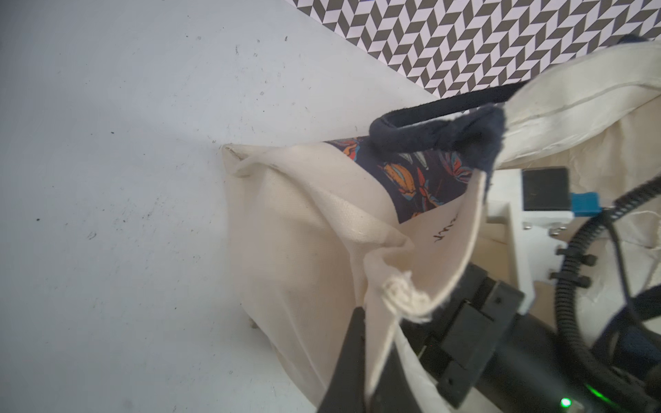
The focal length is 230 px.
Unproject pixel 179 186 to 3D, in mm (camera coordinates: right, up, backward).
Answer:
(-159, 21, -232)

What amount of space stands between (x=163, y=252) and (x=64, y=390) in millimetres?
93

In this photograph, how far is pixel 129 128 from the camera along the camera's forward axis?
0.235m

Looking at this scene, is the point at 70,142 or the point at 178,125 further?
the point at 178,125

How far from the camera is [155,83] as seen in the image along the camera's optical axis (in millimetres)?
271

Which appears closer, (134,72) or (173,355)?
(173,355)

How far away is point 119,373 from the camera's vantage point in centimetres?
15.9

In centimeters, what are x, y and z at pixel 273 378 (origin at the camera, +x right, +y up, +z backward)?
(-5.5, -13.5, -19.7)

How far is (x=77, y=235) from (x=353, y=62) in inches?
18.21

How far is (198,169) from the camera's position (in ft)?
0.820

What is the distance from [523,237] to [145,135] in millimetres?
333

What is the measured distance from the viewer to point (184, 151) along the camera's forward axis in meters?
0.251

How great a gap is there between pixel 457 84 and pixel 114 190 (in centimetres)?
62.1

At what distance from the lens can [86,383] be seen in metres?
0.150

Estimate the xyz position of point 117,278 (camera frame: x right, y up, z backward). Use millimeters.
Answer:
(-172, -50, -180)

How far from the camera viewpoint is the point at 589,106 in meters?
0.127

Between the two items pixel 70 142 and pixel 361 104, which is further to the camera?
pixel 361 104

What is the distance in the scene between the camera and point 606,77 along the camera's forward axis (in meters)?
0.121

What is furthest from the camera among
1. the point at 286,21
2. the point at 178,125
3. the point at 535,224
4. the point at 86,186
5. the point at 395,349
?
the point at 286,21

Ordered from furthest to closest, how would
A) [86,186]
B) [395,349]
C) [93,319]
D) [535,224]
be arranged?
1. [86,186]
2. [93,319]
3. [535,224]
4. [395,349]

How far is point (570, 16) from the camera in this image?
421 millimetres

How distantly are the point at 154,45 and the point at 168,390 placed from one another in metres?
0.356

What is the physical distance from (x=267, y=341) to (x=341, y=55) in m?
0.461
